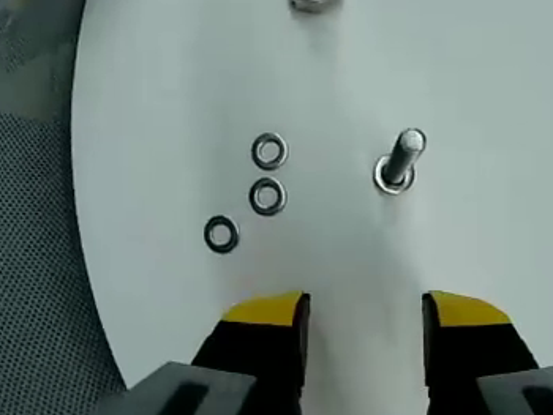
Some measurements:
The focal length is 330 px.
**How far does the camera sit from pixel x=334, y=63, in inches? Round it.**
7 inches

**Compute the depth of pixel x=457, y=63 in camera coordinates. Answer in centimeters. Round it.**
16 centimeters

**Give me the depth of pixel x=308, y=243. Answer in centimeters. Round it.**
16 centimeters

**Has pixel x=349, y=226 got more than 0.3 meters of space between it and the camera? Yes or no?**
no

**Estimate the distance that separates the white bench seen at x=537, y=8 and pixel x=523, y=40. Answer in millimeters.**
39 millimeters

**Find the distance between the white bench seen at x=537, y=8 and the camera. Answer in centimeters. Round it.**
15 centimeters

